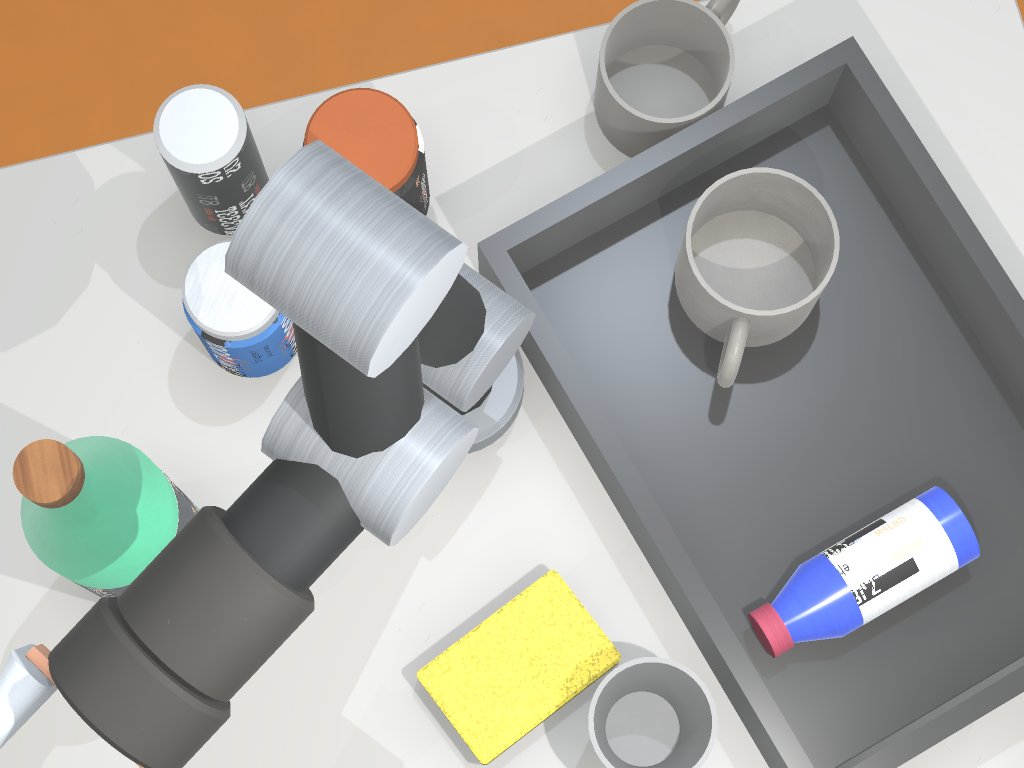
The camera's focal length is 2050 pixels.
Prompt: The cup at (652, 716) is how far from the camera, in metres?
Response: It's about 1.22 m away.

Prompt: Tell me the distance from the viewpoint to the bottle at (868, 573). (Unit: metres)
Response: Roughly 1.19 m from the viewpoint.

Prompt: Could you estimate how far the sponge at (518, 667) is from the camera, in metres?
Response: I'd say 1.20 m.

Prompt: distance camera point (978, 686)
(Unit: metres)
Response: Looks like 1.20 m.

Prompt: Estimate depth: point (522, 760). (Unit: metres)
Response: Close to 1.22 m.

